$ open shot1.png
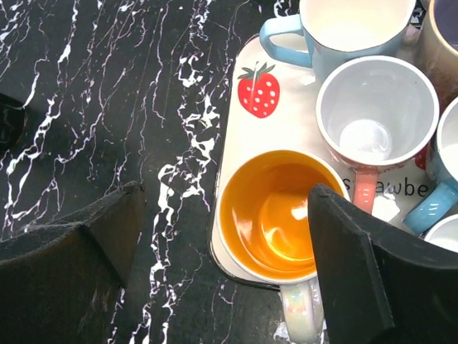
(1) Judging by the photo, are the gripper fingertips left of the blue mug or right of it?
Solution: left
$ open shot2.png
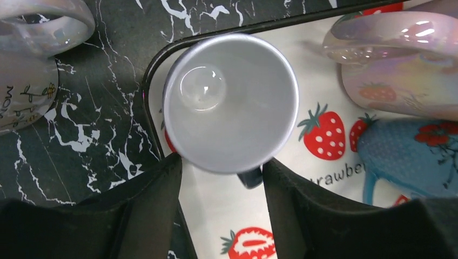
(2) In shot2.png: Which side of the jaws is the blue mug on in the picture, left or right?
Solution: right
